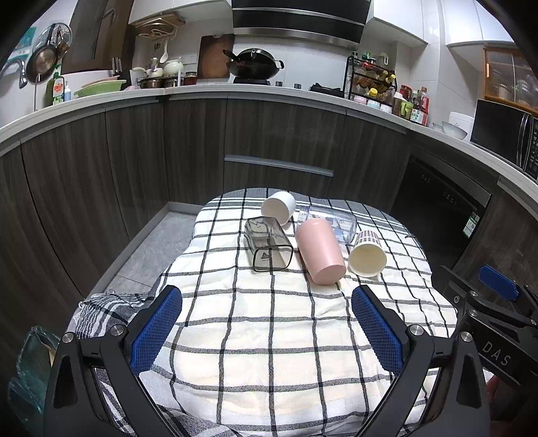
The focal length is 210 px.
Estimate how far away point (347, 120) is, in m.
0.87
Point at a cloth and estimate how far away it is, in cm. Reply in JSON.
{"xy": [260, 354], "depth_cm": 22.6}
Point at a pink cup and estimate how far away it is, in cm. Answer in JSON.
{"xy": [318, 246], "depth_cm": 33.5}
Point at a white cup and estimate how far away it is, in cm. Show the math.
Pixel: (279, 207)
Edge pixels: (266, 199), (292, 213)
Size in pixels = sqrt((292 - 266)^2 + (213 - 199)^2) = 30 px
Real size ≈ 6.4 cm
Depth = focal length * real size / size in pixels = 210 * 6.4 / 30 = 44.8 cm
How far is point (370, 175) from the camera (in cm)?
101.4
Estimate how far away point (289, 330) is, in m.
0.26
